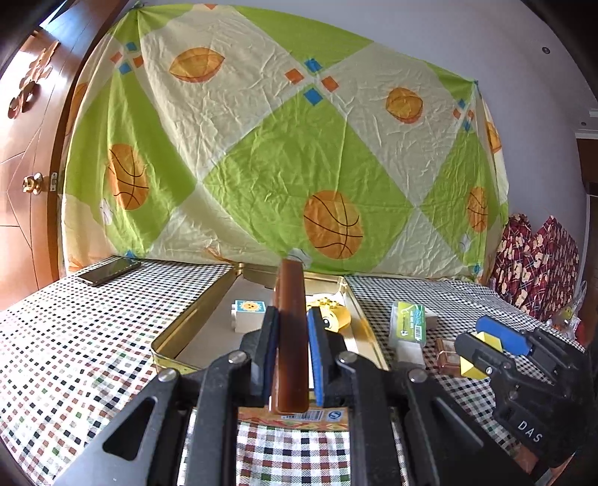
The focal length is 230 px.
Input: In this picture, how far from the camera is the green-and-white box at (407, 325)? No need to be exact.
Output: 11 inches
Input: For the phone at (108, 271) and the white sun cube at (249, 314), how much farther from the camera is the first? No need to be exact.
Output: 4 inches
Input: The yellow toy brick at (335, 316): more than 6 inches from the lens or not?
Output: yes
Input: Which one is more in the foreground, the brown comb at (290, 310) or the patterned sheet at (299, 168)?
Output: the brown comb
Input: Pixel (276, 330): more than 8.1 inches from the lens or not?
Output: no
